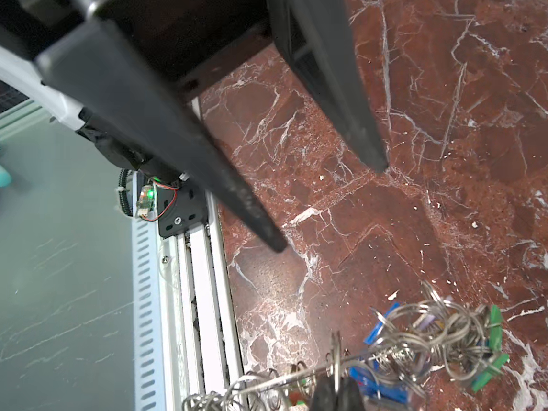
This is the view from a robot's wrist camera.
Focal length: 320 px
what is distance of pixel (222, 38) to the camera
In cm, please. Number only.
13.6
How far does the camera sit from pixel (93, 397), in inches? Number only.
16.9
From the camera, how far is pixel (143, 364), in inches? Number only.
16.5
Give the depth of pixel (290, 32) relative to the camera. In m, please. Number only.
0.122
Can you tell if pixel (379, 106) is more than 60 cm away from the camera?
no
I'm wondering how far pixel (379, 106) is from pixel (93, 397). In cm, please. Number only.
49.1
